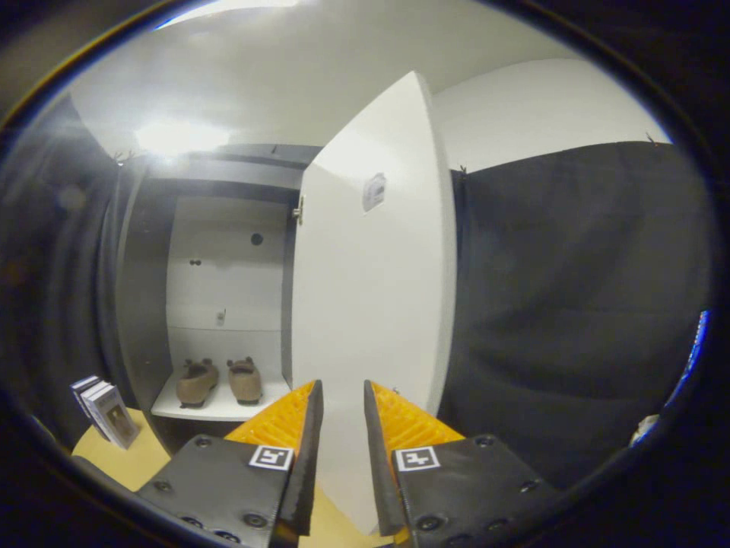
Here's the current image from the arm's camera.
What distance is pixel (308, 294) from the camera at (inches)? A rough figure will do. 16
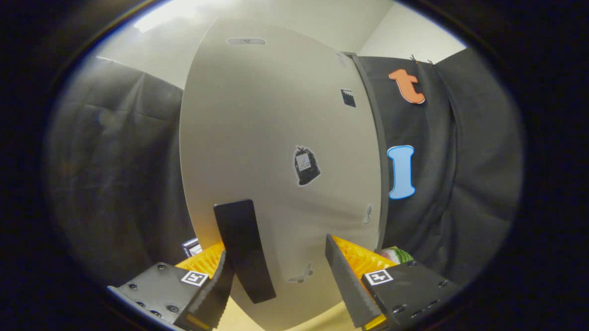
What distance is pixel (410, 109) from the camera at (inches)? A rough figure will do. 27
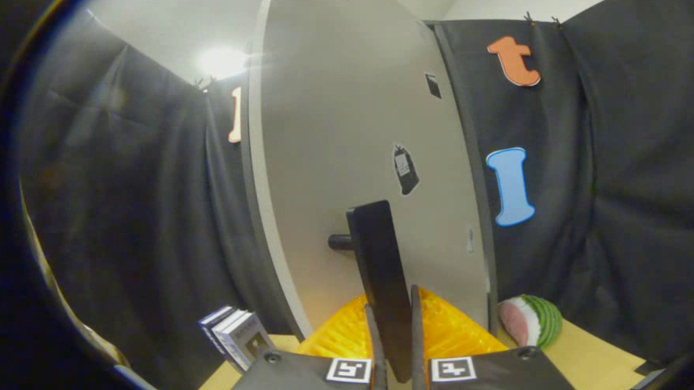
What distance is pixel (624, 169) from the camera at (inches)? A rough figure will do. 21
